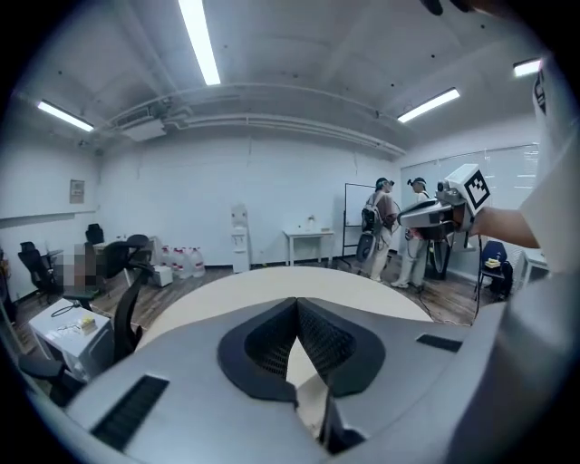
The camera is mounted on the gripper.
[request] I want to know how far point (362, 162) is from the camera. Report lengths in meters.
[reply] 2.98 meters.
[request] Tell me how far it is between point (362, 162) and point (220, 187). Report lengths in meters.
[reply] 3.29 meters.
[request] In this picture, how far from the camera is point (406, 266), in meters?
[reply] 1.69 meters.
